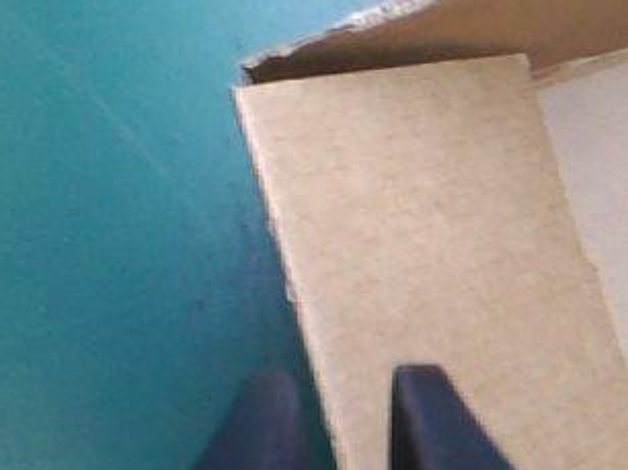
camera depth of pixel 581,159:
29.5 centimetres
pixel 93,124 camera depth:
31.8 centimetres
which nearer pixel 590,105 vs pixel 444,464:
pixel 444,464
pixel 134,384 distance from viewpoint:
31.1 centimetres
depth of pixel 232,366:
31.0 centimetres
